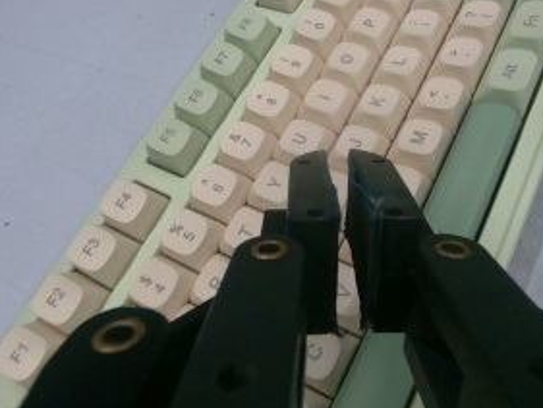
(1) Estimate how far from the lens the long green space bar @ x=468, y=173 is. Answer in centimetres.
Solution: roughly 12 cm
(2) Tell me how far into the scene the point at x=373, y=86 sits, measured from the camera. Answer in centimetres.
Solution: roughly 15 cm
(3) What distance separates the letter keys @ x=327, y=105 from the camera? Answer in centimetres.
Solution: roughly 15 cm
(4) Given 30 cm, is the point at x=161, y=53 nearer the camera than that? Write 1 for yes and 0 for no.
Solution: 1
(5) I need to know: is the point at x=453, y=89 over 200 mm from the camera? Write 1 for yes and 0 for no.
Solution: 0
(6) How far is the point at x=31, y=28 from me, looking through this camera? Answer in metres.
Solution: roughly 0.30 m
